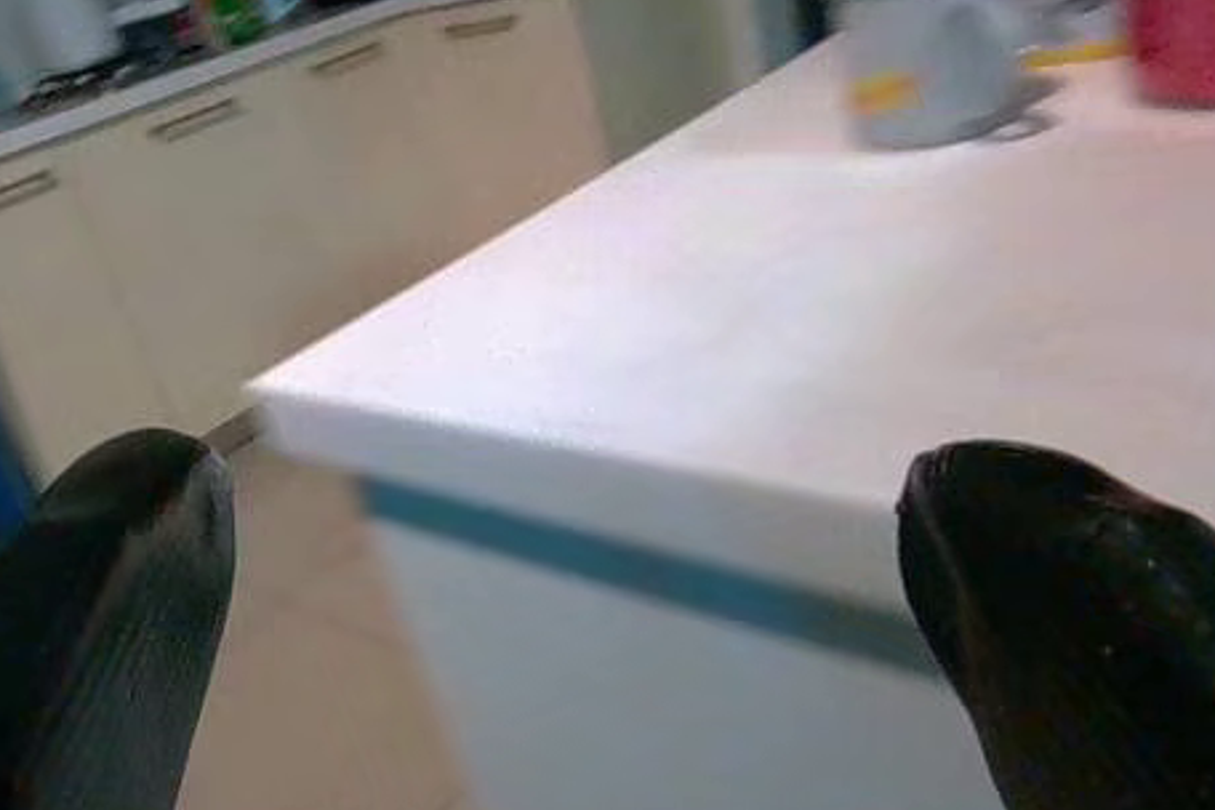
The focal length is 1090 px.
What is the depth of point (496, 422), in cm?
36.4
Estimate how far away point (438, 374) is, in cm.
42.3
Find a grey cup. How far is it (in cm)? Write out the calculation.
Location: (933, 43)
Edge pixels: (844, 63), (1021, 38)
Span in pixels = √((1021 − 844)² + (63 − 38)²) = 179 px
Physical span ≈ 7.6 cm
Depth = focal length × physical span ÷ span in pixels = 1090 × 7.6 ÷ 179 = 46.3 cm
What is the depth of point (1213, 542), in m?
0.072
